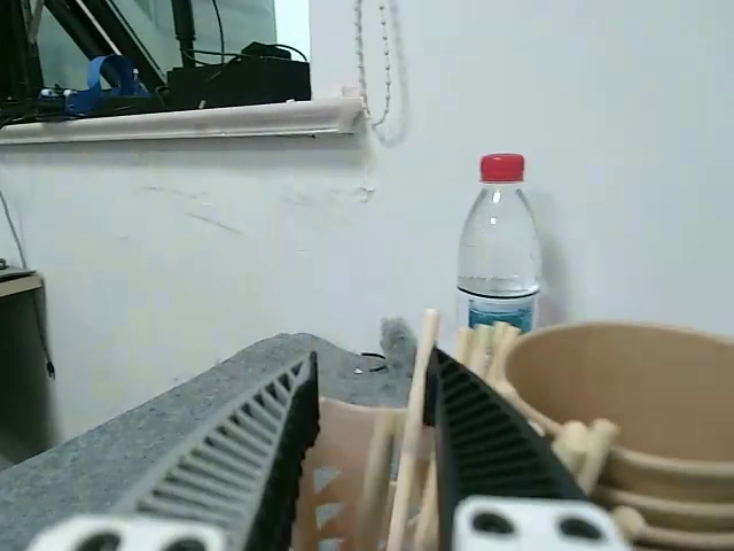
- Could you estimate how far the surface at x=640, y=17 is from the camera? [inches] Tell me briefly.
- About 14.8 in from the camera.
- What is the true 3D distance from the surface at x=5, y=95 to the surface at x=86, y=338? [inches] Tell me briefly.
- About 21.8 in.
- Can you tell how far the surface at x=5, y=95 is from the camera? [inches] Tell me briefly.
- Roughly 41.0 in from the viewpoint.
